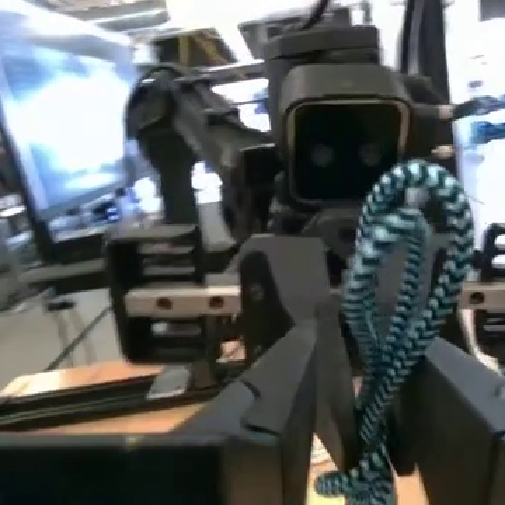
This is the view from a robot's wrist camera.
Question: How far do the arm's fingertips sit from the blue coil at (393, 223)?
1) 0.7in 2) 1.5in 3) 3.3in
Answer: 2) 1.5in

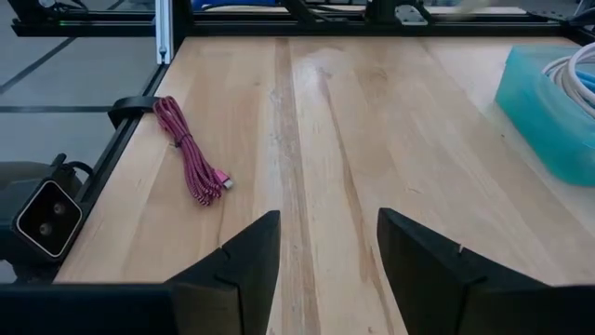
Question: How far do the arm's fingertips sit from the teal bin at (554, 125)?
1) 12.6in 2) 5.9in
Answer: 1) 12.6in

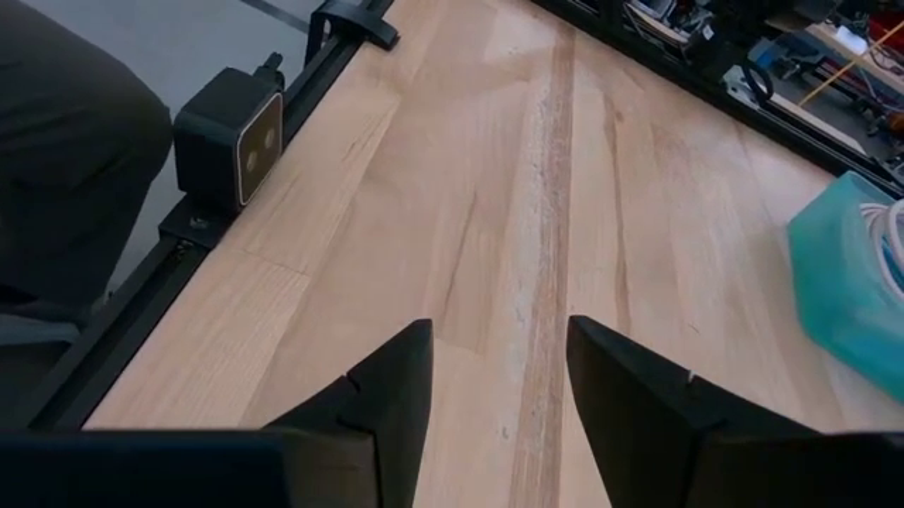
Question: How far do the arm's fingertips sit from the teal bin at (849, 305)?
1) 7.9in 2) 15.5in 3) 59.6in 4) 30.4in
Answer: 2) 15.5in

